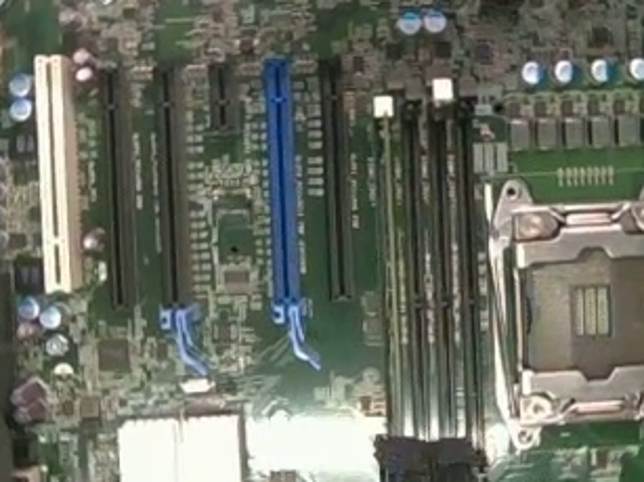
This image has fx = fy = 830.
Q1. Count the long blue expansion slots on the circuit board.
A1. one

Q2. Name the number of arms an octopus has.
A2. eight

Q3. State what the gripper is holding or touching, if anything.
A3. nothing visible; no gripper in view

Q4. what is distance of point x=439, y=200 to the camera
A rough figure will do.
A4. roughly 31 centimetres

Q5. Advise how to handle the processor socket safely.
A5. Avoid touching its contacts, and hold only the metal frame or lever around it.

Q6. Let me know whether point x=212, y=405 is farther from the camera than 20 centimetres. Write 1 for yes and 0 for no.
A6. 1

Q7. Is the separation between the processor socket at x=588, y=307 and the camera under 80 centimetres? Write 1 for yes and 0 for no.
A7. 1

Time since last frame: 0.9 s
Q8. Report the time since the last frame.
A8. 0.9 s

